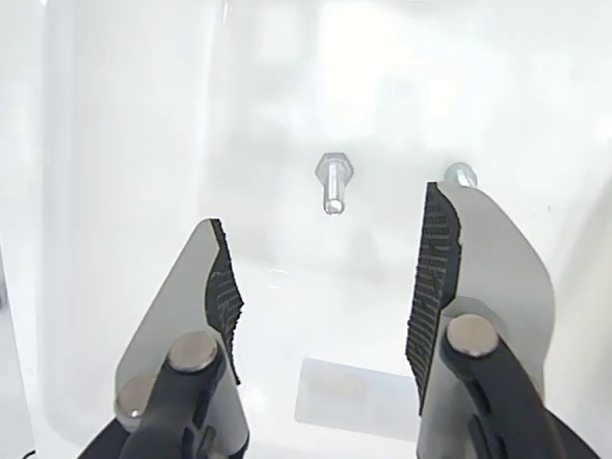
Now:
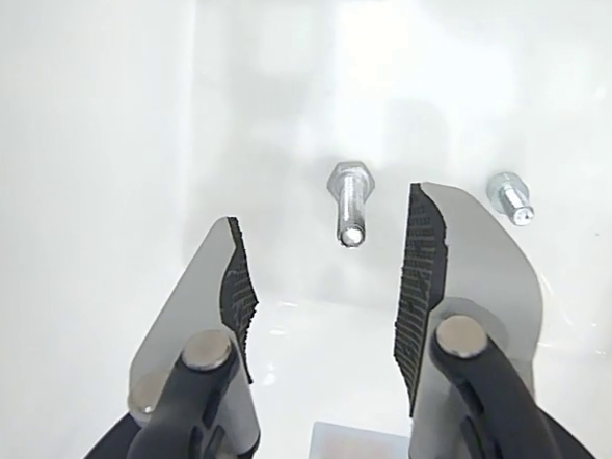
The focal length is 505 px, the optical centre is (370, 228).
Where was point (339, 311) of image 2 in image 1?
[324, 278]
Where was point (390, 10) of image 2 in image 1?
[366, 33]
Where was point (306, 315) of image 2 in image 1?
[296, 282]
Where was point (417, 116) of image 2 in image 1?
[388, 116]
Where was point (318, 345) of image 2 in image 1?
[306, 308]
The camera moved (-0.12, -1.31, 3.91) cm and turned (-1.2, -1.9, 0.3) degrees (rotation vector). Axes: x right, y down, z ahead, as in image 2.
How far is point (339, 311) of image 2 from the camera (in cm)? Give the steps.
Same point in image 1: (324, 278)
Lens distortion: small
With the camera's turn undone = (324, 278) rotated by (1.2, 1.9, -0.3) degrees = (341, 267)
Disparity in y = 267 - 311 = -44 px
Pixels from centre = 267 - 228 = 39 px
Depth = (focal length * move down - pixels from centre * move ahead) / disparity = (505 * (-1.31) - 39 * 3.91) / (-44) = (-661.55 - 152.49) / (-44) = -814.04 / (-44) = 18.5 cm
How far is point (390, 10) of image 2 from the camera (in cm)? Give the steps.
Same point in image 1: (366, 33)
Lens distortion: small
With the camera's turn undone = (366, 33) rotated by (1.2, 1.9, -0.3) degrees = (382, 21)
Disparity in y = 21 - 10 = 11 px
Pixels from centre = 21 - 228 = -207 px
Depth = (focal length * move down - pixels from centre * move ahead) / disparity = (505 * (-1.31) - (-207) * 3.91) / 11 = (-661.55 - (-809.37)) / 11 = 147.82 / 11 = 13.4 cm
